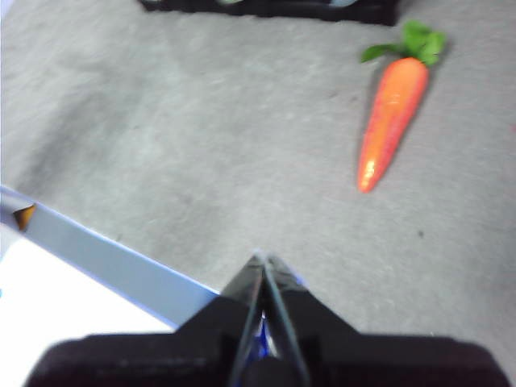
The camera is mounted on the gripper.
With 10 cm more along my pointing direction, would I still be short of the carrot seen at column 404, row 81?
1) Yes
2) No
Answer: 1
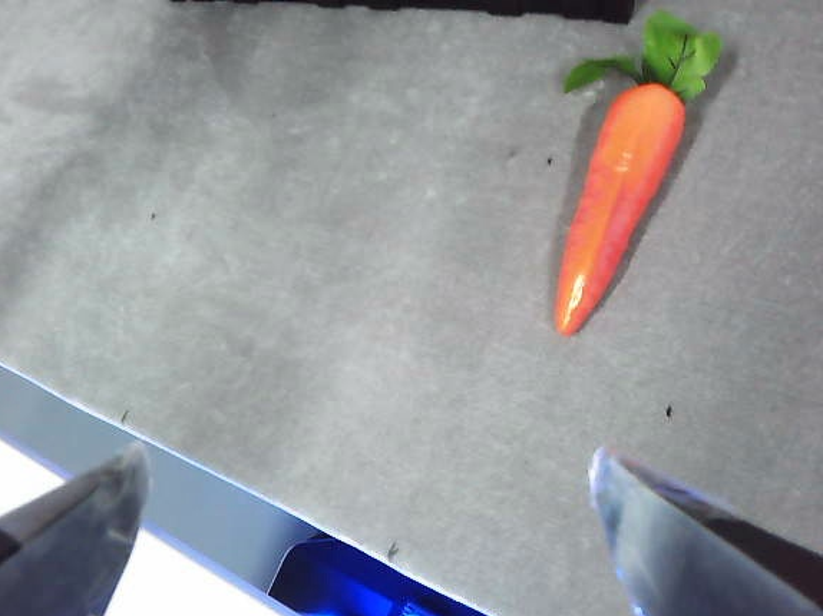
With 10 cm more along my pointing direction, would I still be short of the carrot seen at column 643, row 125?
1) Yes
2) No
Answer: 1
